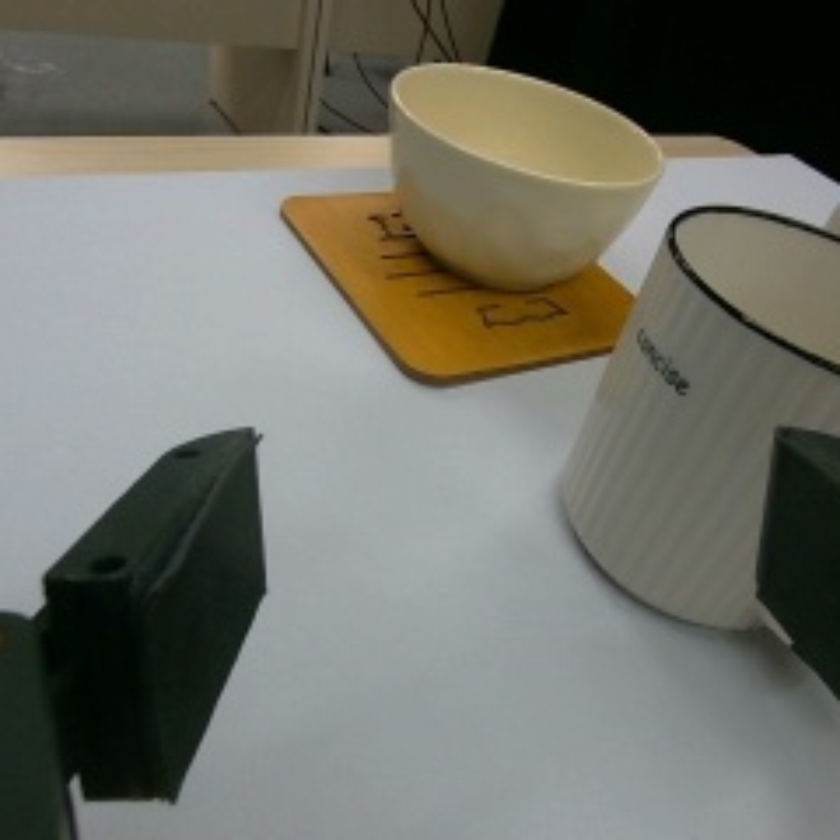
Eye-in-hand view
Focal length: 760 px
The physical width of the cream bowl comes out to ten centimetres.
